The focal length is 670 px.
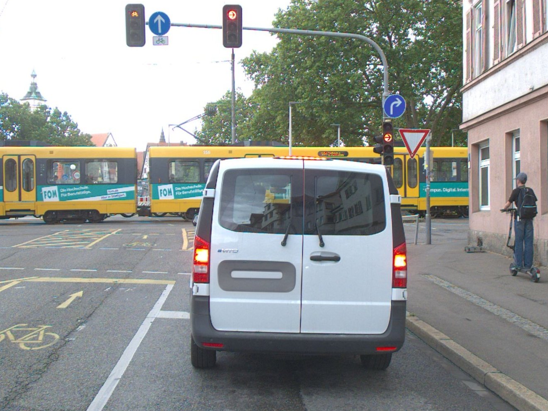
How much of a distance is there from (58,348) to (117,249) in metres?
11.0

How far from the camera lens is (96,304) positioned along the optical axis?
950 centimetres

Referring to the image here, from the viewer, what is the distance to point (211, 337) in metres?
5.36

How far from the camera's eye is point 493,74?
1710cm

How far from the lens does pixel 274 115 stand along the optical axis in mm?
48515

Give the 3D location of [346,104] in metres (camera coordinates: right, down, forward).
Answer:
(4.61, -6.13, 42.77)

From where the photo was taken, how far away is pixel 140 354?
6.69m

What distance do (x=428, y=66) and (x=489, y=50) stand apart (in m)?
26.6

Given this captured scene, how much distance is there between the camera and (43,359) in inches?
255

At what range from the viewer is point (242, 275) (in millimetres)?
5411

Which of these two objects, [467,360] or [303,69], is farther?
[303,69]

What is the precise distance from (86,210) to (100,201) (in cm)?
74

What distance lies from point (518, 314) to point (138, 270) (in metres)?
7.50

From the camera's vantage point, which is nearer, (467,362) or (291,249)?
(291,249)

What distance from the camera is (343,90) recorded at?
41628mm

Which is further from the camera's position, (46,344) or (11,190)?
(11,190)

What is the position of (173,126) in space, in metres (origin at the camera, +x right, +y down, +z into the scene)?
(-4.96, -3.73, 33.07)

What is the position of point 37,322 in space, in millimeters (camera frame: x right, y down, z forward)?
(-2889, 1363, 8178)

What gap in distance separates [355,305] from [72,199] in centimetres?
2740

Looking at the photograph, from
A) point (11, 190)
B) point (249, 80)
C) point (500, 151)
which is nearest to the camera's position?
point (500, 151)

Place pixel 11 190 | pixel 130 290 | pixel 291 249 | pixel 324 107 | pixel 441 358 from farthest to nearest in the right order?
pixel 324 107, pixel 11 190, pixel 130 290, pixel 441 358, pixel 291 249

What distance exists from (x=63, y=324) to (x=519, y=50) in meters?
11.7

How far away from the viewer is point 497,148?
55.8 feet
